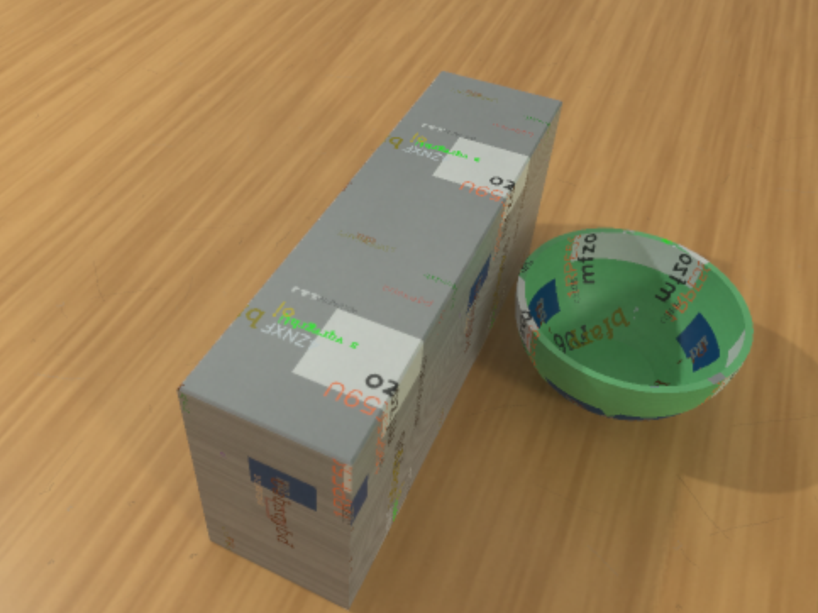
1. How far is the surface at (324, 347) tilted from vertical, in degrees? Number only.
90
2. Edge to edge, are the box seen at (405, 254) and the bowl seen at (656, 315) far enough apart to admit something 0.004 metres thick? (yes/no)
Yes.
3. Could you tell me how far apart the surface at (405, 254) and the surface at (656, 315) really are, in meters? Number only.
0.135
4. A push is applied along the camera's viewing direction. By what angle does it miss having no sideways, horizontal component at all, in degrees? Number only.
44
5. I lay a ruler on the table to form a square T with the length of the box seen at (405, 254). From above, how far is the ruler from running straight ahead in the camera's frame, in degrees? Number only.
66
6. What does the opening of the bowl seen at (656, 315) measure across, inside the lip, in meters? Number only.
0.078
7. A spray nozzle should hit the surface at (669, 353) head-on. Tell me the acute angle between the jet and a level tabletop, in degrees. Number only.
43
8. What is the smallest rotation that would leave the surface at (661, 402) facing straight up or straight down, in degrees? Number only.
84
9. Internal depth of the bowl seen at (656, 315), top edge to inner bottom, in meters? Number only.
0.040
